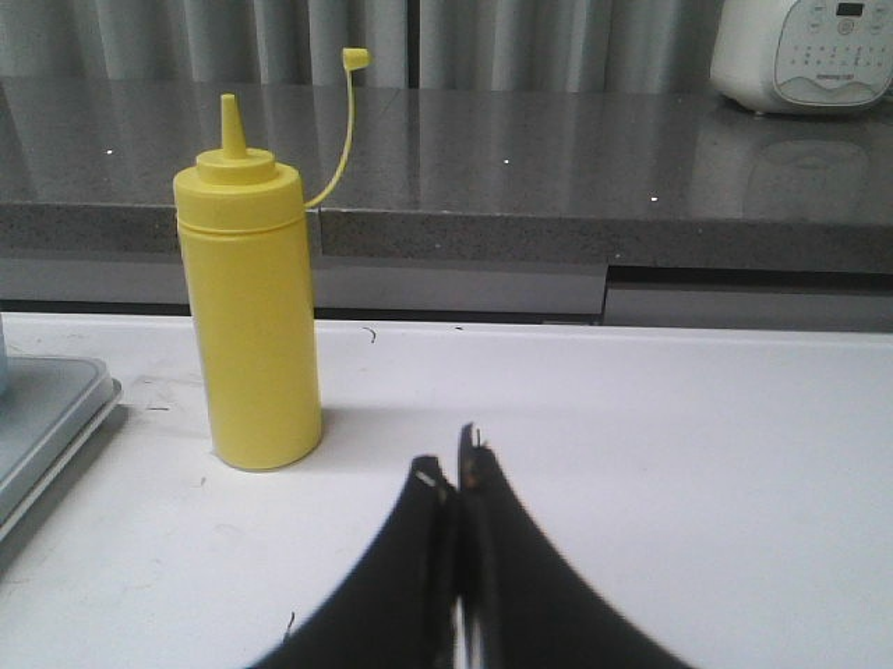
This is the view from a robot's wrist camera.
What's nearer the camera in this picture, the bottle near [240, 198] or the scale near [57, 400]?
bottle
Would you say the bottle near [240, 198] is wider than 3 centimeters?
Yes
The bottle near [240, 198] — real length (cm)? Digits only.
20
